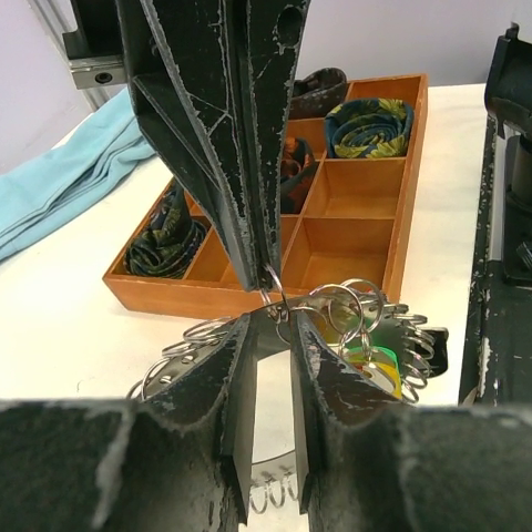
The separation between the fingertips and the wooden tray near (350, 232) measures 10 inches.
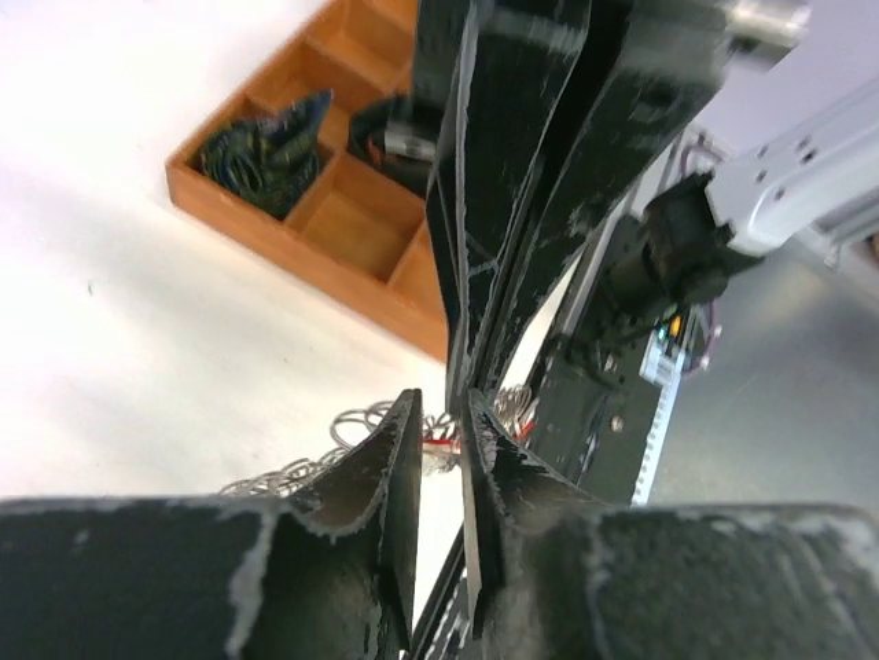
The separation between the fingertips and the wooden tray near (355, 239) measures 12 inches.
